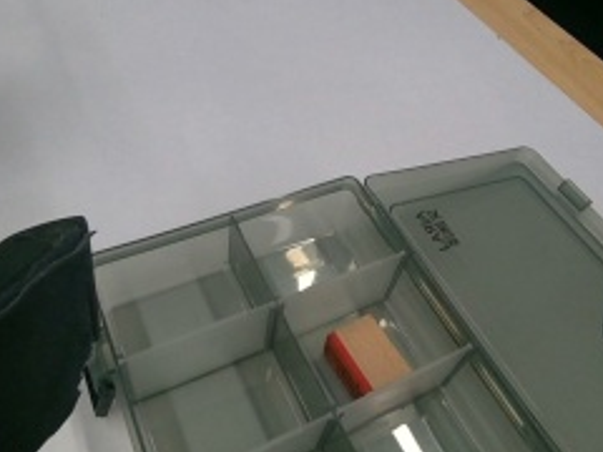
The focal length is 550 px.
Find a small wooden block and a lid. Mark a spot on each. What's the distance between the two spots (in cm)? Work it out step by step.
Small wooden block: pixel (365, 357), depth ~ 23.3 cm
Lid: pixel (513, 244), depth ~ 29.7 cm
Difference across the image ~ 9.8 cm
Depth difference = 29.7 - 23.3 = 6.4 cm
Total distance = sqrt(difference across the image**2 + depth difference**2) = sqrt(9.8**2 + 6.4**2) = 11.7 cm
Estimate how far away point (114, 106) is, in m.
0.336
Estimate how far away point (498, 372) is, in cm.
21.2
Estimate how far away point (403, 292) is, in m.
0.265
